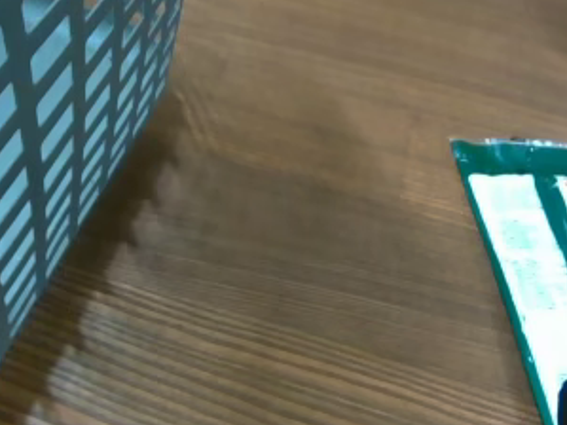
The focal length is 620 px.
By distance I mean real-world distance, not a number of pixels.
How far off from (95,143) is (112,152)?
53 mm

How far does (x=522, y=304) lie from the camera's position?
1.412 ft

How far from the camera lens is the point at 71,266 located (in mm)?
392

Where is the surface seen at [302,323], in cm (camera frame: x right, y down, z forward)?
(1.2, 7.1, 40.1)

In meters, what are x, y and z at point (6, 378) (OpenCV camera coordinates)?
(-0.156, 0.093, 0.350)

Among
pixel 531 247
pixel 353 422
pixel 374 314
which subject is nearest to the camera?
pixel 353 422

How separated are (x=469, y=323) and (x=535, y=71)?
0.290 m

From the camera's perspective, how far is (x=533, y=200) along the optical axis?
48.3 cm

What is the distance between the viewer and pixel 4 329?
32.1 cm

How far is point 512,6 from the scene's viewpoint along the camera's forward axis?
63.8 centimetres

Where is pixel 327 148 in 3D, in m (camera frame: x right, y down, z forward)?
(0.034, -0.050, 0.485)

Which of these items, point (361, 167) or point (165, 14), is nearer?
point (165, 14)

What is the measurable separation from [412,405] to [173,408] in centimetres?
14.5

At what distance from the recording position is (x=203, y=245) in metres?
0.418

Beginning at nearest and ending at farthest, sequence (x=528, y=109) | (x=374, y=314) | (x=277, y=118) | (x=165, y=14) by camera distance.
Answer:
(x=165, y=14)
(x=374, y=314)
(x=277, y=118)
(x=528, y=109)

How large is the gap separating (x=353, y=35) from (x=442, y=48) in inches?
3.45

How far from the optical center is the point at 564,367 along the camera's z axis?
0.407 m

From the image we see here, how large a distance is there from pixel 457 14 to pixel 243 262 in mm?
366

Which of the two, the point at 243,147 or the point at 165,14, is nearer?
the point at 165,14

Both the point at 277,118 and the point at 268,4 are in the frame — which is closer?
the point at 277,118

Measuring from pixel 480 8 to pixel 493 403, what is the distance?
41.0 cm

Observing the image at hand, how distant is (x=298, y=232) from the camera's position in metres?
0.438

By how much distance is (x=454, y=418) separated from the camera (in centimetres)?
38.6
